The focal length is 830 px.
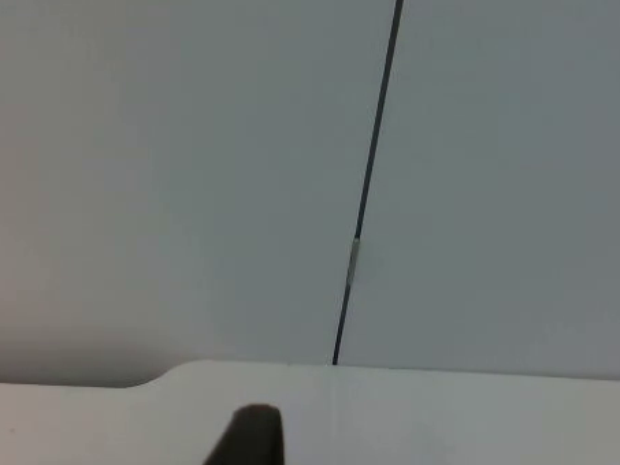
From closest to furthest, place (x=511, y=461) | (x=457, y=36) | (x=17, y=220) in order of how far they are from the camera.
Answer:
(x=457, y=36) < (x=17, y=220) < (x=511, y=461)

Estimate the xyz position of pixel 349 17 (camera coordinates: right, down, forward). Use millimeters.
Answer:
(21, -112, 435)

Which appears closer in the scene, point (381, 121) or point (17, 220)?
point (381, 121)

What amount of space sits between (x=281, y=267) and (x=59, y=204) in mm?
152

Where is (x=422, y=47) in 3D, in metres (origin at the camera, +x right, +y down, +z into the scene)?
(0.060, -0.100, 0.449)

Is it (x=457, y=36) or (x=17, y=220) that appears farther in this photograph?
(x=17, y=220)

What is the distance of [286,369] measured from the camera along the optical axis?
26.05 inches

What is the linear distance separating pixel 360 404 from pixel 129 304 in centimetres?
19.2

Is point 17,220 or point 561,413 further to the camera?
point 561,413

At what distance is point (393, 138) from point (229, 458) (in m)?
0.411

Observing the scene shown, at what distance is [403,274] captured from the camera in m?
0.585

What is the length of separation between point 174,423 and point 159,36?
301 mm

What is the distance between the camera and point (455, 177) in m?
0.518

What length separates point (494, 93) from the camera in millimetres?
472

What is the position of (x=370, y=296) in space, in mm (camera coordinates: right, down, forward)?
(44, 46, 603)

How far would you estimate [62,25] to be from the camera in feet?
1.446

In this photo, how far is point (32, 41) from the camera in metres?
0.448

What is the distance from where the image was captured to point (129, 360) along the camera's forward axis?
2.156 feet

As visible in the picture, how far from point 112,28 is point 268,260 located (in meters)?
0.198

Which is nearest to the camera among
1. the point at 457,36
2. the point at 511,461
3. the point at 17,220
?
the point at 457,36

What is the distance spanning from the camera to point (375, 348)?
2.131 ft

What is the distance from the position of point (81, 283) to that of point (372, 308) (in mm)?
209

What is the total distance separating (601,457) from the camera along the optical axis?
627mm
